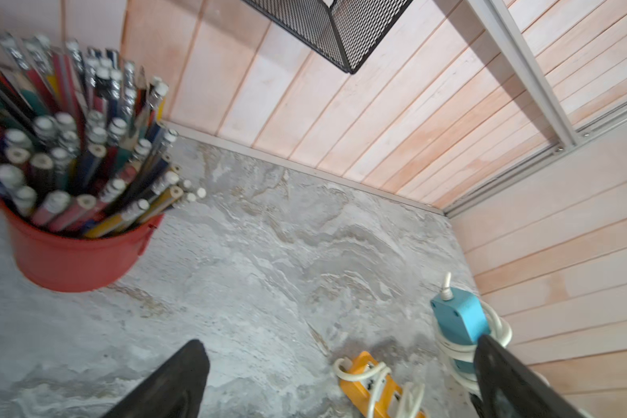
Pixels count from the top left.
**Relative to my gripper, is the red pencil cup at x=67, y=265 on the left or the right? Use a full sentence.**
In the photo, the red pencil cup at x=67, y=265 is found to the left of the gripper.

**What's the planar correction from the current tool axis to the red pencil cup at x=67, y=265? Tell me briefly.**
It's 20.6 cm left and 4.6 cm down.

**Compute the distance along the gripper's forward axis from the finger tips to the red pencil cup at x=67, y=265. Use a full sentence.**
The axial distance from the jaws to the red pencil cup at x=67, y=265 is 9.6 cm.

